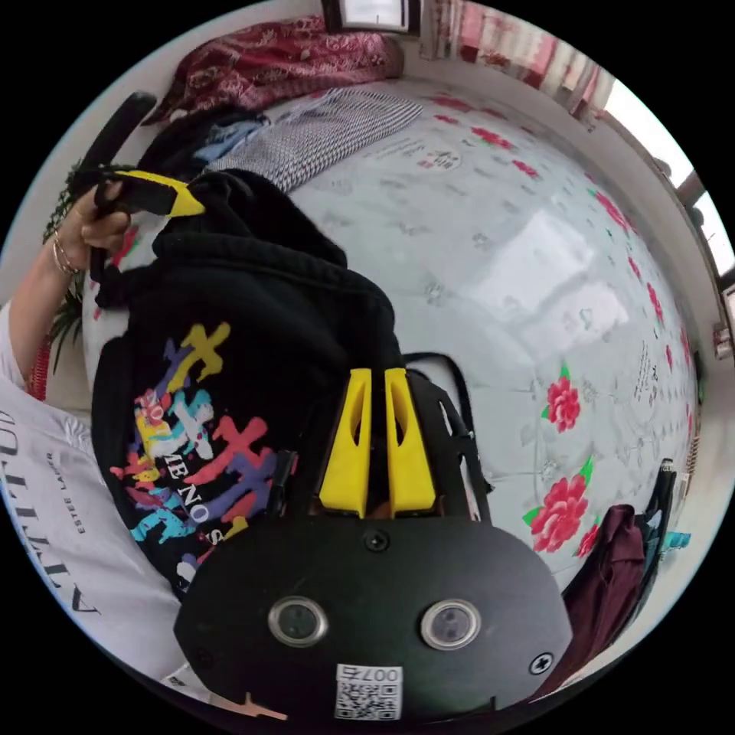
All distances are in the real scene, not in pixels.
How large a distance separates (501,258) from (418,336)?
0.665 feet

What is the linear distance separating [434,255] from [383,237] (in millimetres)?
80

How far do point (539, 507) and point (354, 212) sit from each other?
0.544 metres

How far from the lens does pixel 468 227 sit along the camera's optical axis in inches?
11.04

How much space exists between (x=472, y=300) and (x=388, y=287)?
117 millimetres

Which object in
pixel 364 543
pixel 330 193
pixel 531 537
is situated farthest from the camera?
pixel 330 193

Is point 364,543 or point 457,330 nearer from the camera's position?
point 364,543

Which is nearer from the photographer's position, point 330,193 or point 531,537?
point 531,537

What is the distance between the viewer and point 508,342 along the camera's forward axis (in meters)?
0.255

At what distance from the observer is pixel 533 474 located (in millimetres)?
231

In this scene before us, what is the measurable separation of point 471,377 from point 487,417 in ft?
0.182

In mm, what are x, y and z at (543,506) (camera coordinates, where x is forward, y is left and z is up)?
(223, -265, -197)

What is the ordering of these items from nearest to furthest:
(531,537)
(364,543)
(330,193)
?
(364,543), (531,537), (330,193)

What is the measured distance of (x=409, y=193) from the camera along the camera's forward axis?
0.963 feet

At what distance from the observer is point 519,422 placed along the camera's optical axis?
241 mm

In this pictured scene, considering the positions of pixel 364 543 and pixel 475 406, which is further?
pixel 475 406

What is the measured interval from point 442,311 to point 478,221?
0.203 metres

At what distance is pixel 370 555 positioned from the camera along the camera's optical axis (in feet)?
0.137

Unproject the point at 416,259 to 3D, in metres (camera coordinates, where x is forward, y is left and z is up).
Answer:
(0.273, -0.068, 0.164)

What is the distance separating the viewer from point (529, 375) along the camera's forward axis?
24.9 centimetres

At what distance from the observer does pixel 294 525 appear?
48 millimetres

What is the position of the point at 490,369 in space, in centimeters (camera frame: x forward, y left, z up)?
(25.1, -15.7, 0.9)

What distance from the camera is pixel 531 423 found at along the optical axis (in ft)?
0.789
